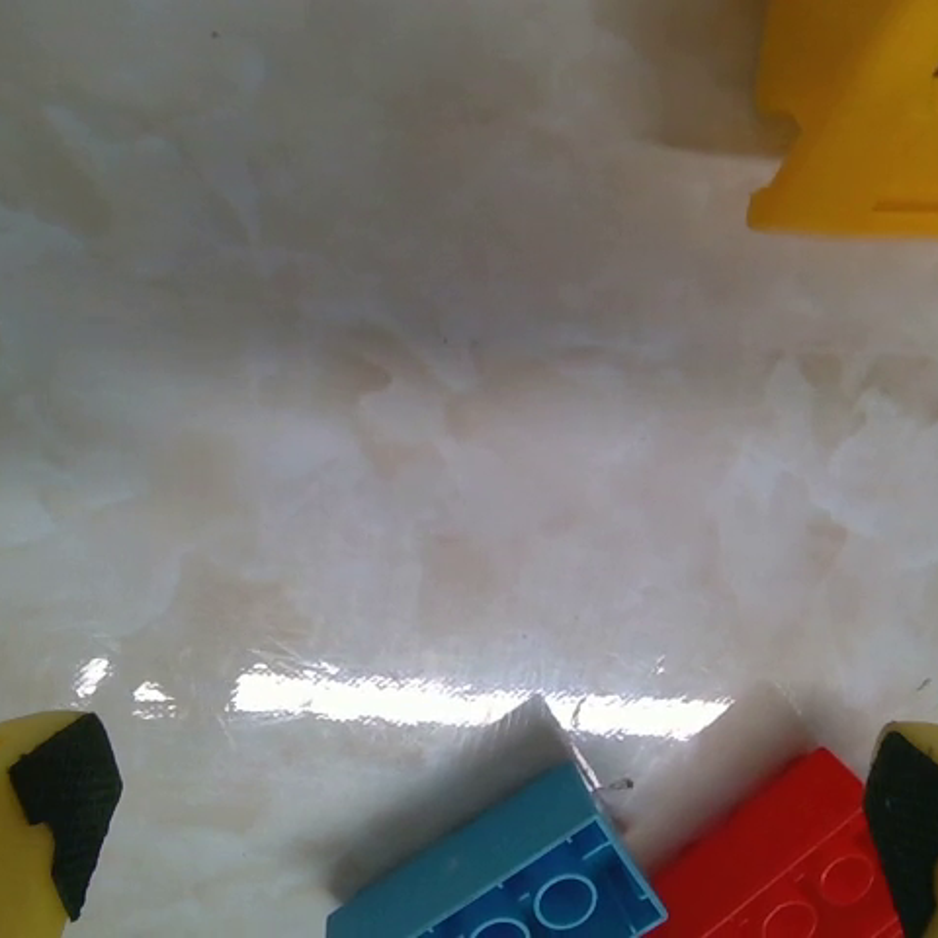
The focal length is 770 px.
After trading the spots of the red lego near 768,882 and the loose blue lego near 505,890, which way would the red lego near 768,882 have moved in the picture, left or right?
Answer: left
If you were aiming the camera, would you swing it left or right to put the red lego near 768,882 dead centre?
Answer: right
